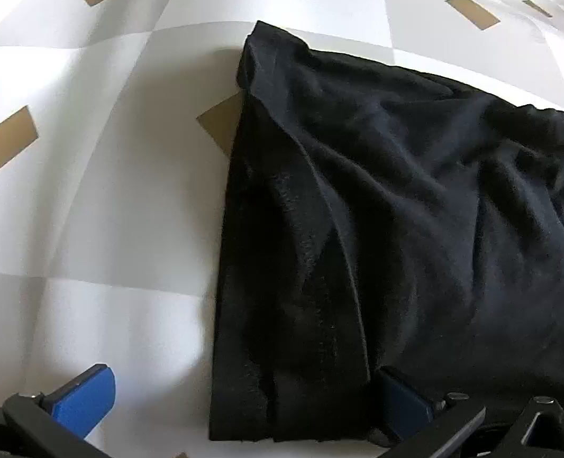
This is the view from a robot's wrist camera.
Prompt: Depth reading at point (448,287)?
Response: 16.3 cm

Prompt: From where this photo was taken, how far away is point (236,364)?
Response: 14.3 cm

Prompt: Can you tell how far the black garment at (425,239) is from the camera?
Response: 17.1 cm

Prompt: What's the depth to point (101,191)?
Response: 18.4 cm

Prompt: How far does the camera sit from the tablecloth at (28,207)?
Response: 18.9 cm

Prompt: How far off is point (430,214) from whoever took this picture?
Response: 17.8 cm

